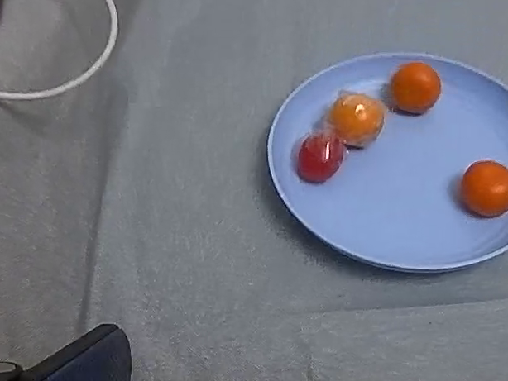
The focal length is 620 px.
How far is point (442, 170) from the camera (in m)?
0.435
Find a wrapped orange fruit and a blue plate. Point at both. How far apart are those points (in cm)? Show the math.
Wrapped orange fruit: pixel (357, 118), depth ~ 43.0 cm
Blue plate: pixel (410, 243), depth ~ 39.7 cm
Gap across the image ~ 9.1 cm
Depth gap = 43.0 - 39.7 = 3.3 cm
Distance = sqrt(gap across the image**2 + depth gap**2) = sqrt(9.1**2 + 3.3**2) = 9.7 cm
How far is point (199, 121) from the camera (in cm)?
47.4
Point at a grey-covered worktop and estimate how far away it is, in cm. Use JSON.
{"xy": [21, 210], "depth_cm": 29.9}
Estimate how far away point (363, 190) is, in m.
0.425
